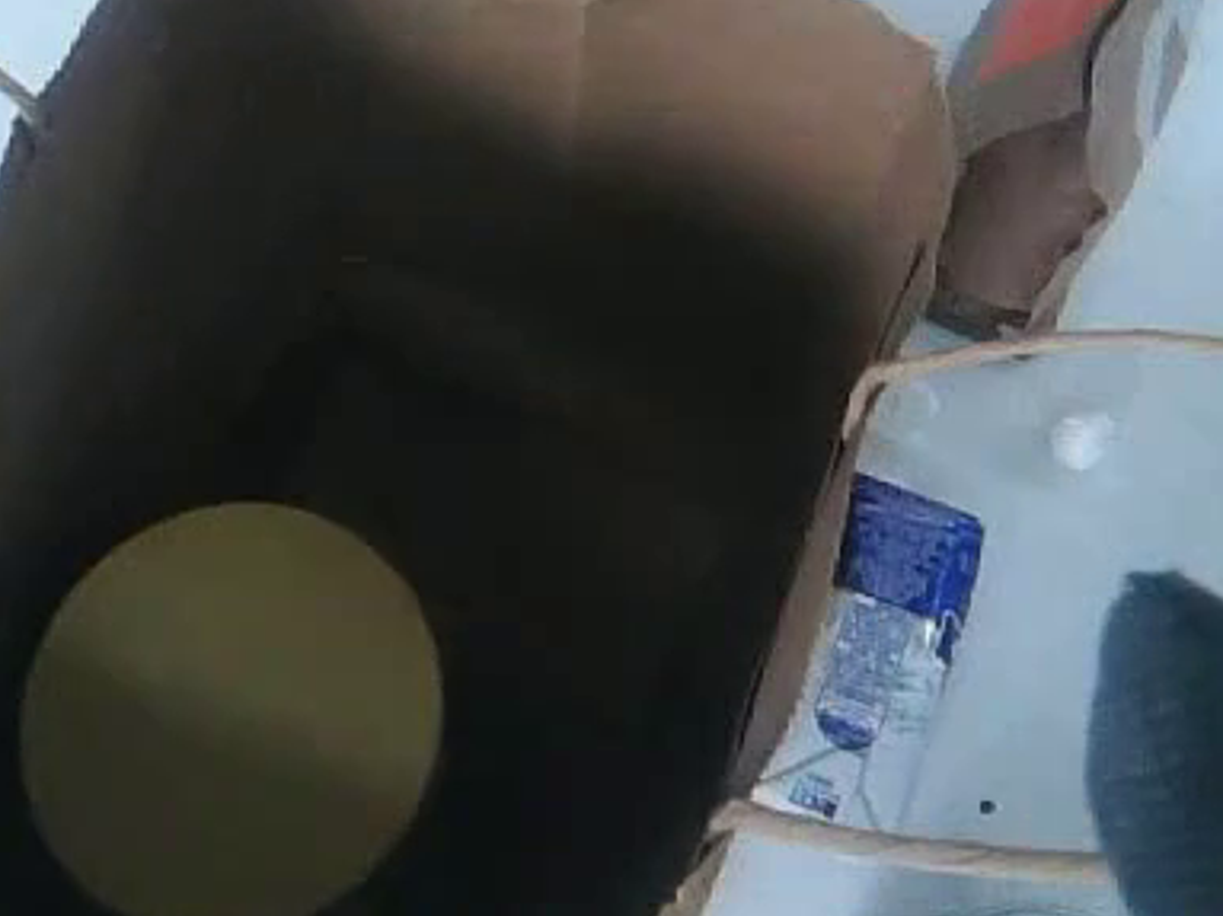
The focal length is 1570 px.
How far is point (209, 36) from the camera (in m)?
0.325
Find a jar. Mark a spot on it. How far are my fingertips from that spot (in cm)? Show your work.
Where the fingertips would meet: at (487, 688), depth ≈ 12.0 cm
Jar: at (234, 719), depth ≈ 34.0 cm
Ahead = object depth - fingertip depth = 34.0 - 12.0 = 22.0 cm
Right of the fingertips ≈ -5.2 cm
Down from the fingertips ≈ 6.5 cm
Total distance = √(ahead² + right² + down²) = √(22.0² + (-5.2)² + 6.5²) = 23.5 cm
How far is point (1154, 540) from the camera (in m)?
0.517
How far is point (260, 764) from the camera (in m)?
0.335
